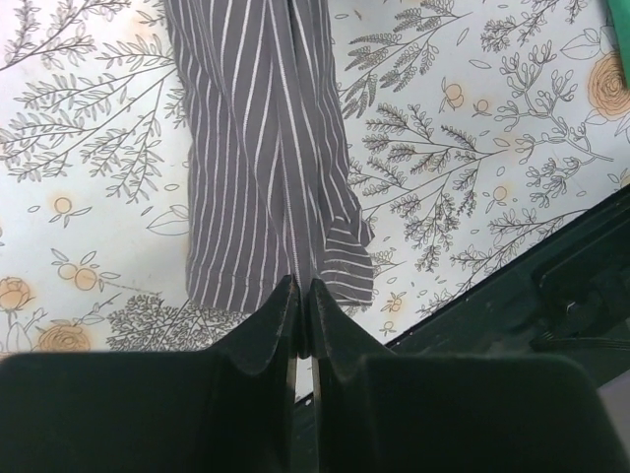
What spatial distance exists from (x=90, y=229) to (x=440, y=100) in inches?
8.21

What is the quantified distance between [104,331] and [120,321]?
0.036 feet

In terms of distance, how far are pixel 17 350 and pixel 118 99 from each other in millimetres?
152

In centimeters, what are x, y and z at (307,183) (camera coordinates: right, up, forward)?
(0.0, 2.1, 14.5)

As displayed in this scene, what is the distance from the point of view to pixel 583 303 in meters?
0.264

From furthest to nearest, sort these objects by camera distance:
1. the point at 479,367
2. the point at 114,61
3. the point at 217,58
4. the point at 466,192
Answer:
the point at 466,192 → the point at 114,61 → the point at 217,58 → the point at 479,367

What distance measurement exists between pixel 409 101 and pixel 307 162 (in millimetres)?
107

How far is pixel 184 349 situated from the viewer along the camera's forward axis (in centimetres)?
23.2

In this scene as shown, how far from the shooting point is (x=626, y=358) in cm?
28.5

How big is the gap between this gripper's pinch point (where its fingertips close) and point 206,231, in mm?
73

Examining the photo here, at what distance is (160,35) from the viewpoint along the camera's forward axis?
0.192m

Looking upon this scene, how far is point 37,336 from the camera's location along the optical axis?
217 millimetres

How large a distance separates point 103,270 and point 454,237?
209mm

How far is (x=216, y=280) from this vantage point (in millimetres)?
201

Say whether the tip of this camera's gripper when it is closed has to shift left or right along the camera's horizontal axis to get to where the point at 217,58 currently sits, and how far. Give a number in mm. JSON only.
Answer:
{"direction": "left", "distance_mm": 31}

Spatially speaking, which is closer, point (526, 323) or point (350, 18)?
point (350, 18)

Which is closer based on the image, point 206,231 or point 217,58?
point 217,58

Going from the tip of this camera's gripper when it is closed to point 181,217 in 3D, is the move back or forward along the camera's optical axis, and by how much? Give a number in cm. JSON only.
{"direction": "forward", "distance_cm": 6.4}

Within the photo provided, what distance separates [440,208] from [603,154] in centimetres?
11.5

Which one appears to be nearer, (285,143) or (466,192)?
(285,143)

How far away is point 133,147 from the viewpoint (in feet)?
0.662

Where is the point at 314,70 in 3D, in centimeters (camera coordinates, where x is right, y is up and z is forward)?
(0.3, 5.9, 13.4)

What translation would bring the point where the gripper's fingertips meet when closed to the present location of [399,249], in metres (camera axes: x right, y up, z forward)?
(0.058, 0.012, 0.089)

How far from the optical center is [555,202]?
0.247 m

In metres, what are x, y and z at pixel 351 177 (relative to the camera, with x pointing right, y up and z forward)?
(0.026, 0.036, 0.223)

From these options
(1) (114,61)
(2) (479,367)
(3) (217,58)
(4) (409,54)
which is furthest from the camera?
(4) (409,54)

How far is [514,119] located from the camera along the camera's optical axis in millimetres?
230
